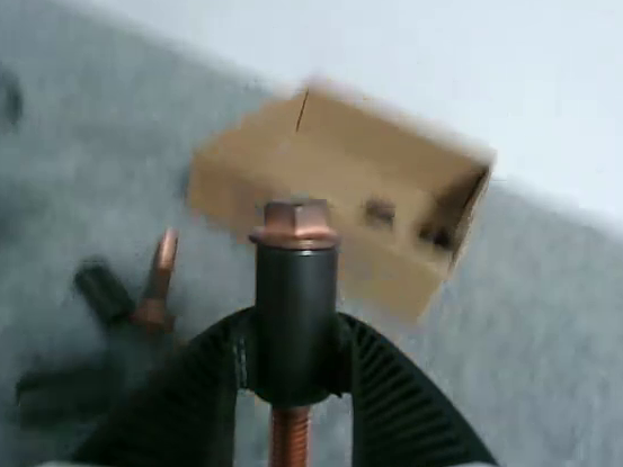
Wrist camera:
Which is more close to camera, the spot at (165, 15) or the spot at (109, 260)? -> the spot at (109, 260)
Which is more close to camera, the spot at (277, 241) or the spot at (510, 346)? -> the spot at (277, 241)
Compute the norm of the vector from the spot at (553, 373) to the spot at (109, 260). A rough figure will do. -> 25 centimeters
Check whether the distance from the camera to the spot at (553, 373) exceeds 64 centimeters. Answer yes or no. -> no
